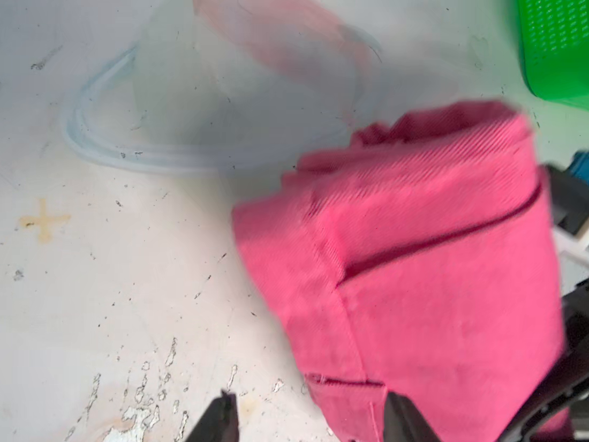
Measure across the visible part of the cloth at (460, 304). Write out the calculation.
Real size ≈ 12.2 cm
Edge pixels: (284, 328), (559, 292)
Size in the image = √((559 − 284)² + (328 − 292)²) = 277 px
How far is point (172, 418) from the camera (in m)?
0.232
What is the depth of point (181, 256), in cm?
24.4
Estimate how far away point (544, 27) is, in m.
0.449
